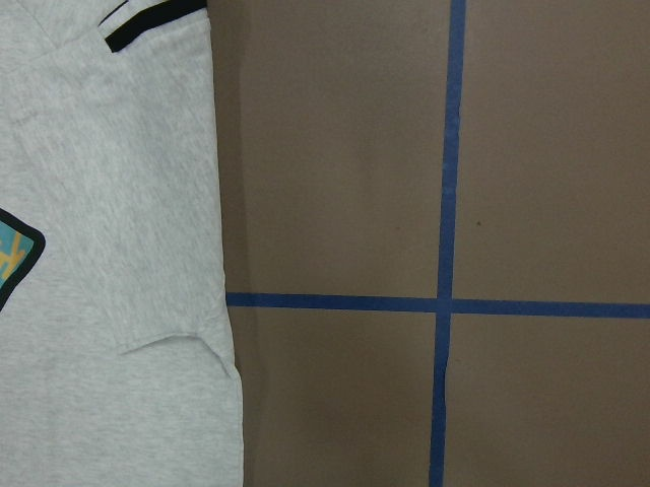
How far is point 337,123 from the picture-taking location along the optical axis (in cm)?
31.7

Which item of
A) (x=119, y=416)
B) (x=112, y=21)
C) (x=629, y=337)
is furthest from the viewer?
(x=119, y=416)

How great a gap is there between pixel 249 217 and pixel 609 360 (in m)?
0.264

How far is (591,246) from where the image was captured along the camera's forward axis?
0.313 m

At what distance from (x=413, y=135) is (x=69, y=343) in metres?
0.284

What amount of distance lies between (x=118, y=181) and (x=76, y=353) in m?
0.128

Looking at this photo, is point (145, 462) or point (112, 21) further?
point (145, 462)

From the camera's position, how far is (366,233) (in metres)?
0.321

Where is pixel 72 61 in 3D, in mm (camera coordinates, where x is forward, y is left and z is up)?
(316, 171, 122)

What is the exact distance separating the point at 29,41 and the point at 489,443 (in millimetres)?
426

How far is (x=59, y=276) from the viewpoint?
334mm

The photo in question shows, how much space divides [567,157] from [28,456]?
43.6 cm

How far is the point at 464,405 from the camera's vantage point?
0.326 meters

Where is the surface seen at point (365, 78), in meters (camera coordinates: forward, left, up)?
(0.313, -0.026, 0.109)

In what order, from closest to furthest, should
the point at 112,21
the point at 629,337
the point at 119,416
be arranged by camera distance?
the point at 112,21 < the point at 629,337 < the point at 119,416

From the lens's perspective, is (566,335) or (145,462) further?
(145,462)

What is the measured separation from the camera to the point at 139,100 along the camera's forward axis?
313 millimetres

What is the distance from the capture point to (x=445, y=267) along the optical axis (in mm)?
320

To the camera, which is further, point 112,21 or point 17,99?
point 17,99

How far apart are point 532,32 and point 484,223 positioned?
5.02 inches

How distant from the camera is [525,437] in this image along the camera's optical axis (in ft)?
1.066

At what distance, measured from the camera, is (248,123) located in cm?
32.1

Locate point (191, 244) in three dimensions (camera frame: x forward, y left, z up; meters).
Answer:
(0.315, 0.090, -0.001)
